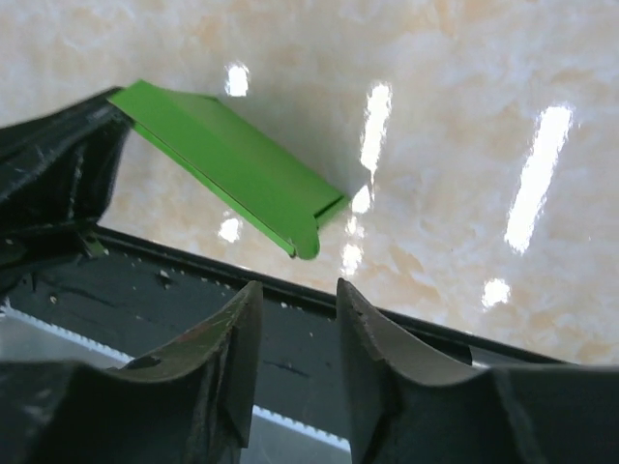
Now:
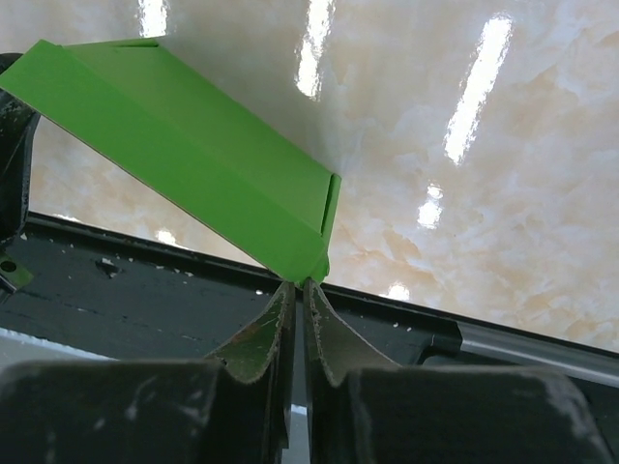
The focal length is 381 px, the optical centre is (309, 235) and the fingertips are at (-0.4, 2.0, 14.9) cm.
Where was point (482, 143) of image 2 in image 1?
[465, 166]
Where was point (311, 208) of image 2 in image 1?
[311, 202]
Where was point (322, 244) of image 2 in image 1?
[314, 224]
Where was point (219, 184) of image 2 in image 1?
[239, 175]
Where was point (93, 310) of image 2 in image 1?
[148, 318]
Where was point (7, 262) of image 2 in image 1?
[89, 236]
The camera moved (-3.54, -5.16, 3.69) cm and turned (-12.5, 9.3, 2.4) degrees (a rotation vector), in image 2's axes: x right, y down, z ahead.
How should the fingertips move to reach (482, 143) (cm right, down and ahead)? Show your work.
Match in image 1: (465, 166)
Lens distortion: small
With the camera's turn undone = (465, 166) rotated by (12.5, -9.3, -2.4) degrees = (400, 76)
Parallax in x = 400 − 482 = -82 px
Pixels from centre = 400 − 309 = 91 px
Depth = (focal length × move right − pixels from centre × move ahead) / parallax = (381 × (-3.54) − 91 × 3.69) / (-82) = (-1348.74 − 335.79) / (-82) = -1684.53 / (-82) = 20.5 cm
Right of the camera = (x − centre x) × depth / focal length = (482 − 309) × 20.5 / 381 = 9.3 cm
Down from the camera = (y − centre y) × depth / focal length = (143 − 235) × 20.5 / 381 = -5.0 cm
From the fingertips = (right, down, depth) − fingertips = (9.3, -5.0, 20.5) − (-0.4, 2.0, 14.9) = (9.7, -7.0, 5.6) cm
Would closing now pinch that exact spot? no
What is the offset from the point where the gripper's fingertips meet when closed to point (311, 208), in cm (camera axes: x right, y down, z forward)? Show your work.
Match in image 1: (311, 202)
Lens distortion: small
With the camera's turn undone = (311, 202) rotated by (12.5, -9.3, -2.4) degrees = (244, 115)
Parallax in y = 115 − 208 = -93 px
Pixels from centre = 115 − 235 = -120 px
Depth = (focal length × move down − pixels from centre × move ahead) / parallax = (381 × (-5.16) − (-120) × 3.69) / (-93) = (-1965.96 − (-442.8)) / (-93) = -1523.16 / (-93) = 16.4 cm
Right of the camera = (x − centre x) × depth / focal length = (311 − 309) × 16.4 / 381 = 0.1 cm
Down from the camera = (y − centre y) × depth / focal length = (208 − 235) × 16.4 / 381 = -1.2 cm
From the fingertips = (right, down, depth) − fingertips = (0.1, -1.2, 16.4) − (-0.4, 2.0, 14.9) = (0.5, -3.2, 1.5) cm
Would closing now pinch that exact spot? no
